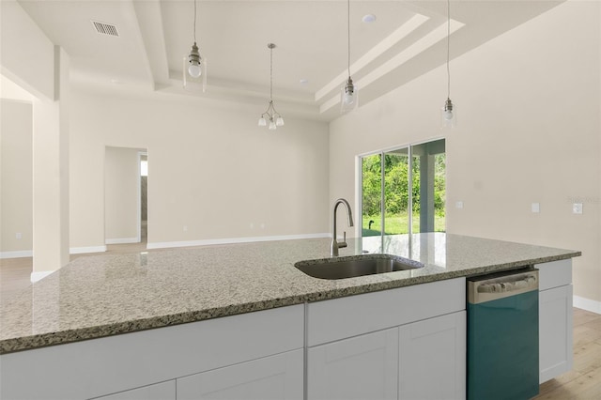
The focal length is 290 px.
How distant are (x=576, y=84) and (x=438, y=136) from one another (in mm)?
1808

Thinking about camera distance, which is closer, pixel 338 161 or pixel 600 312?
pixel 600 312

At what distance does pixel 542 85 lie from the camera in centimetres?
333

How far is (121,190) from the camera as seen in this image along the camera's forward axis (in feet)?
23.7

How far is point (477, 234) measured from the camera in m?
4.07

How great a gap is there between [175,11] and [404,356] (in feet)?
14.2

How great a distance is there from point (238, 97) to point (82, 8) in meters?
3.39

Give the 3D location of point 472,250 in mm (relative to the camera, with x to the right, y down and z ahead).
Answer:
(1043, 304, 1761)

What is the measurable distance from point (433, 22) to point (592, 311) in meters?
3.64

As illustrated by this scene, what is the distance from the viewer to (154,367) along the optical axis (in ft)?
2.70

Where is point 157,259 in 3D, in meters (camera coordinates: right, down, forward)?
(-0.75, 0.31, 1.53)

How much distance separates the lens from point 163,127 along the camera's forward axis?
6402 mm

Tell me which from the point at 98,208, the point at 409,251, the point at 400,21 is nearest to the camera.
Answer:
the point at 409,251

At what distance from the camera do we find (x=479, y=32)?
360cm

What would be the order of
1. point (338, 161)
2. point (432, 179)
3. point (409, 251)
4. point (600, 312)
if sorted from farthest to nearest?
point (338, 161) > point (432, 179) > point (600, 312) > point (409, 251)

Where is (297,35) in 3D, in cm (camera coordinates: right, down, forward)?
(-5, -237, 418)

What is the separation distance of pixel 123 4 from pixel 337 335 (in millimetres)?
3720

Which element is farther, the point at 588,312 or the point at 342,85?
the point at 342,85

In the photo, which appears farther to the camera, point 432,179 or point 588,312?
point 432,179

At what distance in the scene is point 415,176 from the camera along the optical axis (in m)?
5.28

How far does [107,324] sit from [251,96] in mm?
6222

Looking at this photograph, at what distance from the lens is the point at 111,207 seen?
7.10 meters

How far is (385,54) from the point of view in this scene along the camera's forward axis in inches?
175
